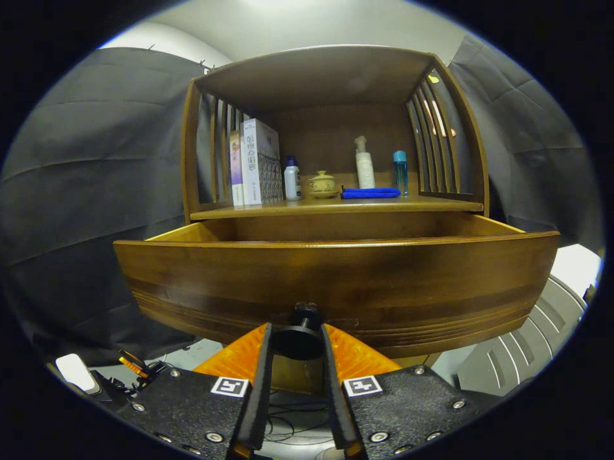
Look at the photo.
Tell me the distance from the camera to the wooden cabinet near (327, 83).
42.6 centimetres
Estimate the distance from the camera to the dark round drawer knob near (299, 338).
12.3 centimetres
From where this photo was taken, how far away is the saucer near (322, 184)?
51.8 centimetres
Compute the depth of the spot at pixel (352, 99) in camera coordinates.
52.9 centimetres
From this vantage point, how far off is the countertop near (340, 206)?
30.8 centimetres
From the camera, how far is the spot at pixel (304, 110)?
60.3 centimetres
